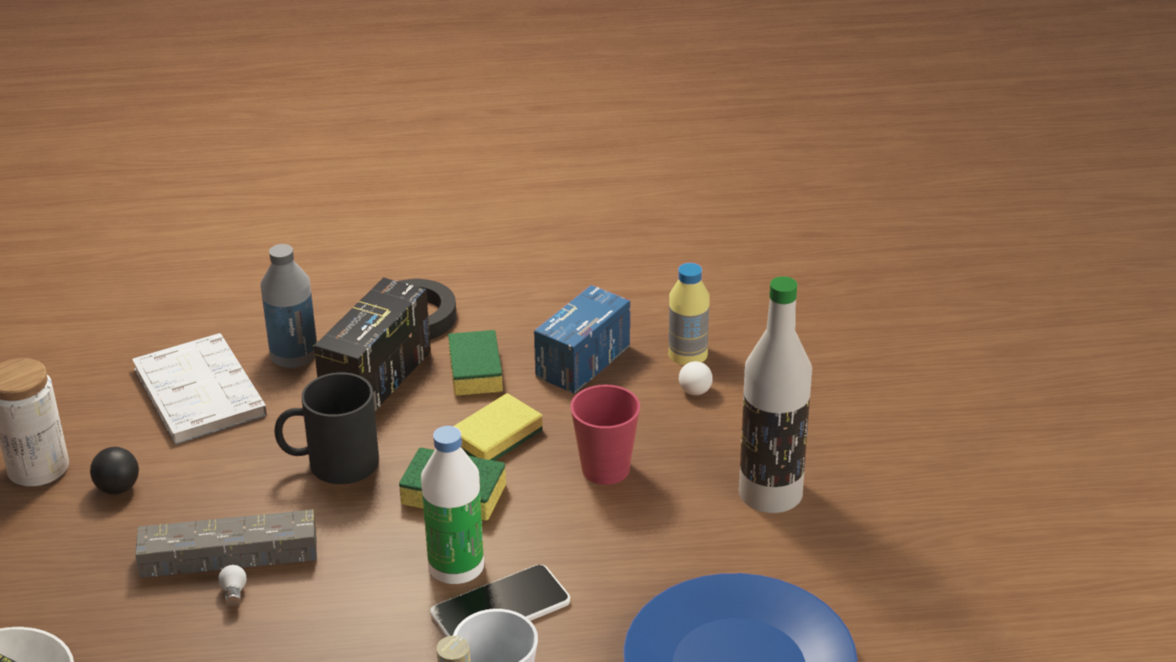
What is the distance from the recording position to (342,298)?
8.434 ft

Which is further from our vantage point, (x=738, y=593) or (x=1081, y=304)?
(x=1081, y=304)

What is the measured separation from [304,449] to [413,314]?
242mm

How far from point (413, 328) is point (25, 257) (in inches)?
25.07

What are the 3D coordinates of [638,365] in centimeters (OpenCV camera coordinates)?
(6.6, 4.4, 244.2)

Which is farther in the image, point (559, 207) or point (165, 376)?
point (559, 207)

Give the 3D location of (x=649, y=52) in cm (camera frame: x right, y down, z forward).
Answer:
(10.4, -46.8, 314.7)

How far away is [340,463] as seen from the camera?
2235 mm

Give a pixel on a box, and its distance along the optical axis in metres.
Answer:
(379,338), 2.327 metres

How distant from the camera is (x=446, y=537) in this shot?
207.2 cm

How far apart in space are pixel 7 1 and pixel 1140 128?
1955 mm

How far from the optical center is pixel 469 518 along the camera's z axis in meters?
2.066

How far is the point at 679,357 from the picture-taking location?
95.92 inches

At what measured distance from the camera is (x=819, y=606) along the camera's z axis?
204.9 centimetres

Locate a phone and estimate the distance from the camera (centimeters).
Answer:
[506,593], 208.8 centimeters

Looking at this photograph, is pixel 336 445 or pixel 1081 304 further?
pixel 1081 304

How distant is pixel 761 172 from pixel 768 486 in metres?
0.773

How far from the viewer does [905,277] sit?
259.9 centimetres

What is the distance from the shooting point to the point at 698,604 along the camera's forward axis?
2.067m
